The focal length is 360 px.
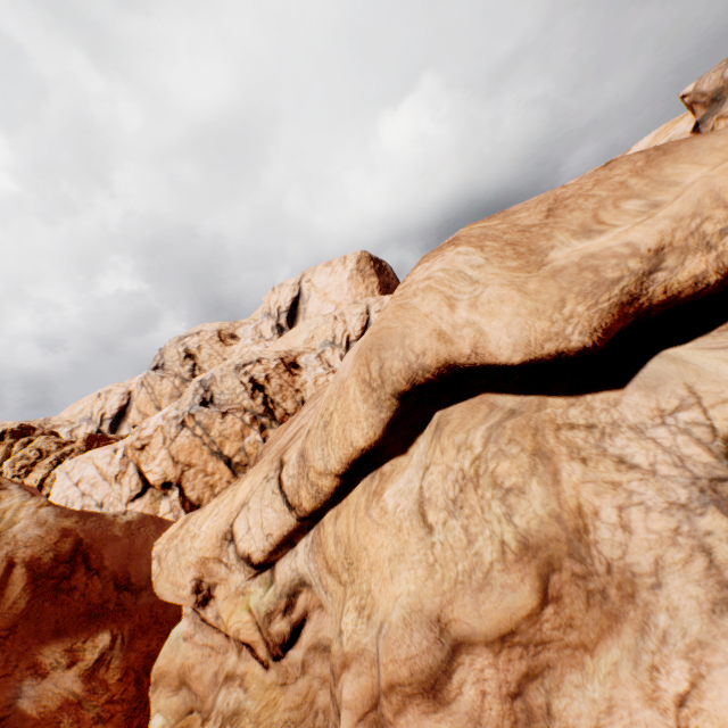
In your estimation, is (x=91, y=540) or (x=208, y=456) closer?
(x=91, y=540)

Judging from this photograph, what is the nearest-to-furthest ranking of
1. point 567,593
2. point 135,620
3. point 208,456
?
point 567,593, point 135,620, point 208,456

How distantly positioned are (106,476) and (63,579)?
41.7 m

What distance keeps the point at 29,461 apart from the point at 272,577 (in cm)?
6469

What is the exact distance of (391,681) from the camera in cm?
604

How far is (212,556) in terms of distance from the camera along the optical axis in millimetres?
10289

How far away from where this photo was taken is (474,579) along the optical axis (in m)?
6.09

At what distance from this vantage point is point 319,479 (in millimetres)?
8273

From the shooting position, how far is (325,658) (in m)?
8.34

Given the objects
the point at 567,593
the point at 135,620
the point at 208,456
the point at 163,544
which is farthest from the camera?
the point at 208,456

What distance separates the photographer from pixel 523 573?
569 centimetres

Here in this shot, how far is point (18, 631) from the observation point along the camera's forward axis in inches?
534

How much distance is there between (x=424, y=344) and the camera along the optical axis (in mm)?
7008

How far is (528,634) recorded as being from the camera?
5395 millimetres

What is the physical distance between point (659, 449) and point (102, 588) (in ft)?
68.2

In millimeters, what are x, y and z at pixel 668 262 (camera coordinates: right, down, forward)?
(4461, -1492, 5336)

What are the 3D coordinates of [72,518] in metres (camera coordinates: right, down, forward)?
(-13.30, 7.03, 16.59)

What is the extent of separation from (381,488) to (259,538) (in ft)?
13.7

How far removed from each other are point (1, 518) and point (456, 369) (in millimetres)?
19905

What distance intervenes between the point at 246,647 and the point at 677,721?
10.2 meters

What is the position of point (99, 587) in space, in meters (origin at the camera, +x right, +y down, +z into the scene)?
(-11.50, 9.72, 15.83)

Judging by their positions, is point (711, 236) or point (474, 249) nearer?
point (711, 236)
